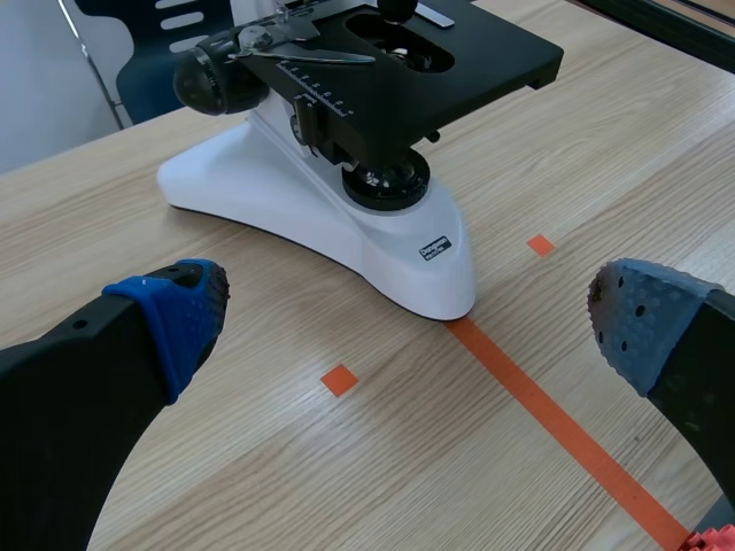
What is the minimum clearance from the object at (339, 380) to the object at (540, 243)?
198 mm

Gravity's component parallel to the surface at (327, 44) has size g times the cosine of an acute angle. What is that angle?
86 degrees

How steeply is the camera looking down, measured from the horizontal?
53 degrees

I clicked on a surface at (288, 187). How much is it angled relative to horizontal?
29 degrees

